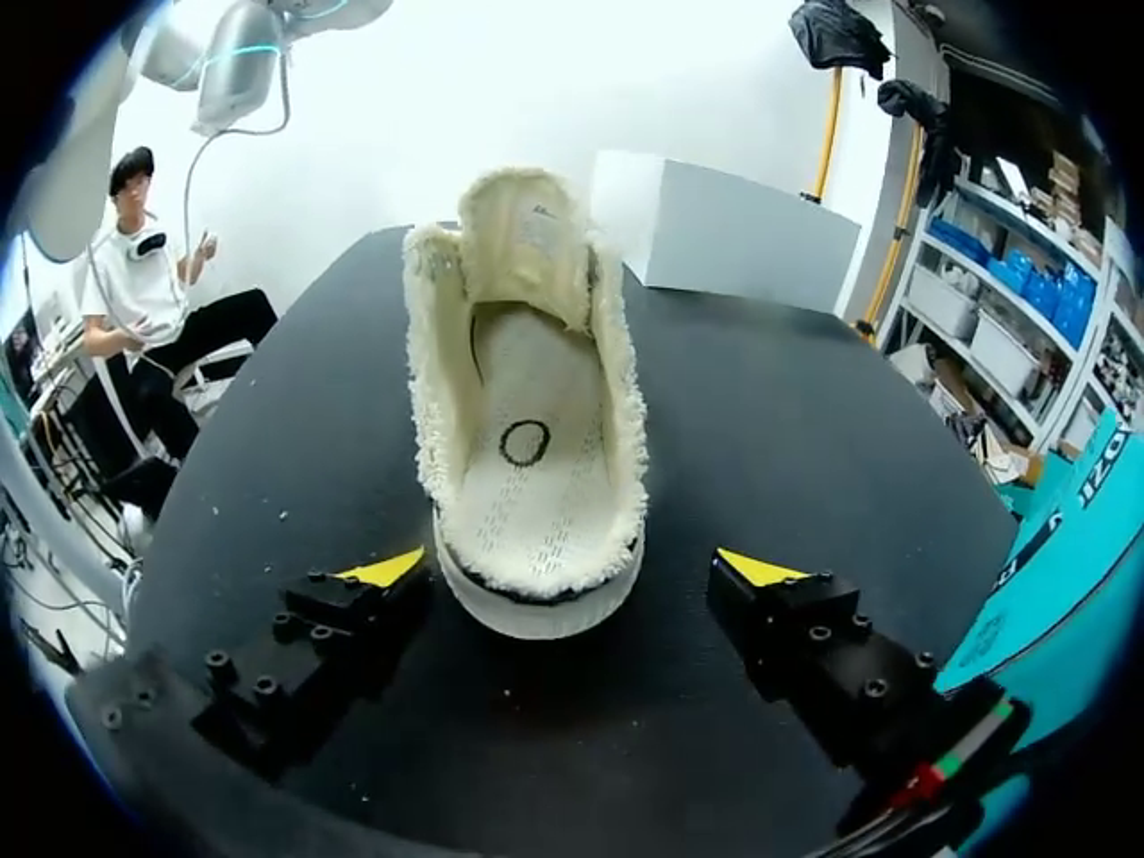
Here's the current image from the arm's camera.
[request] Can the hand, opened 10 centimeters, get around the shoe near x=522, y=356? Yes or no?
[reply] yes
